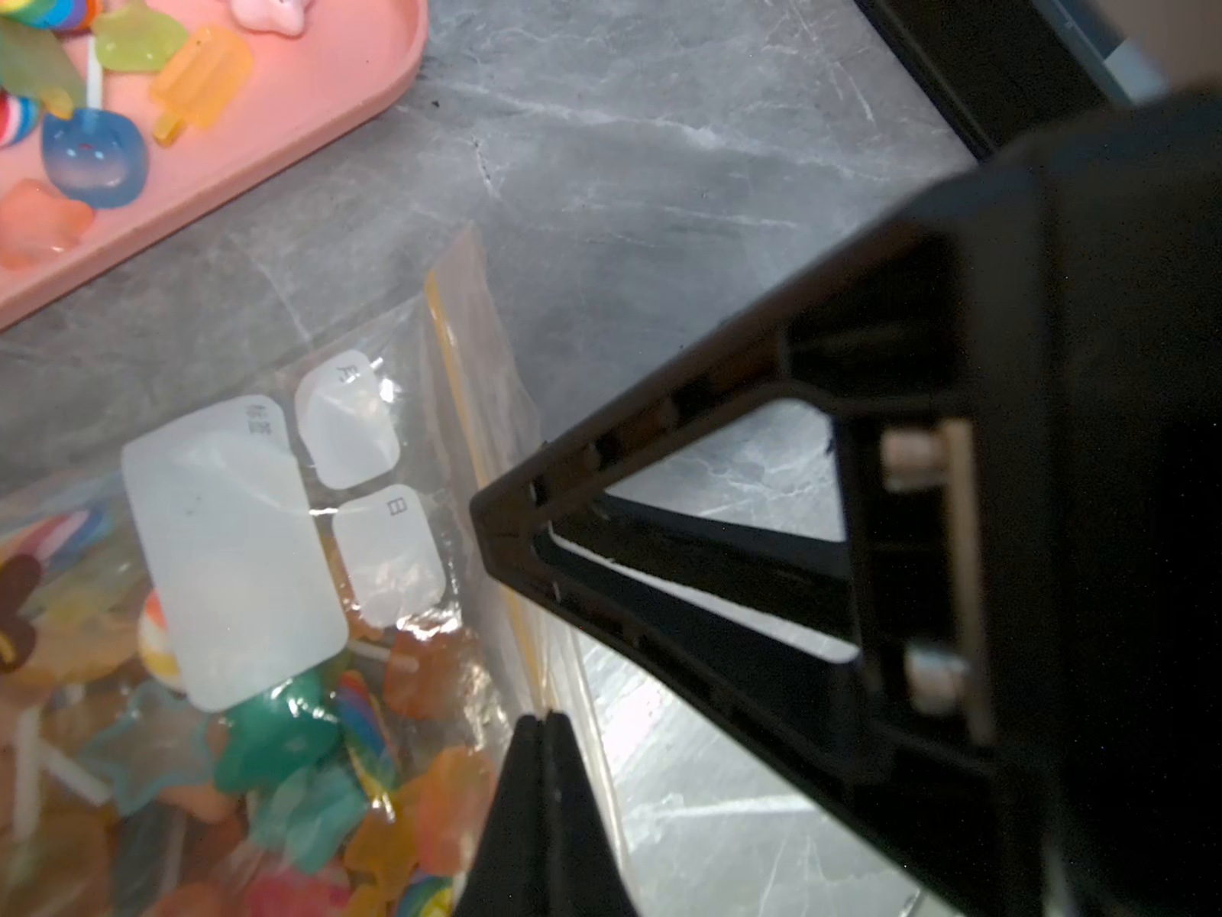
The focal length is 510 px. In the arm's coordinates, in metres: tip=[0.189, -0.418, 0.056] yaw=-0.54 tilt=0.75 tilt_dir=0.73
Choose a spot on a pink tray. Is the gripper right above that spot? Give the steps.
Pink tray: pixel (330, 78)
Where the gripper would land: (508, 700)
Gap right in the picture ~ -0.056 m
Gap up in the picture ~ 0.158 m
Picture right, in the arm's axes = (cos(yaw), sin(yaw)) = (cos(-0.54), sin(-0.54)) = (0.858, -0.514)
Picture up, in the arm's axes = (-sin(yaw), cos(yaw)) = (0.514, 0.858)
Move = gap right * picture right + gap up * picture up = -0.056 * (0.858, -0.514) + 0.158 * (0.514, 0.858) = (0.033, 0.164) m
Target = tip + move = (0.189, -0.418) + (0.033, 0.164) = (0.222, -0.254) m
Length of the move = sqrt(0.033**2 + 0.164**2) = 0.167 m
Lined up (within 0.02 m)? 0.167 >= 0.02, so no
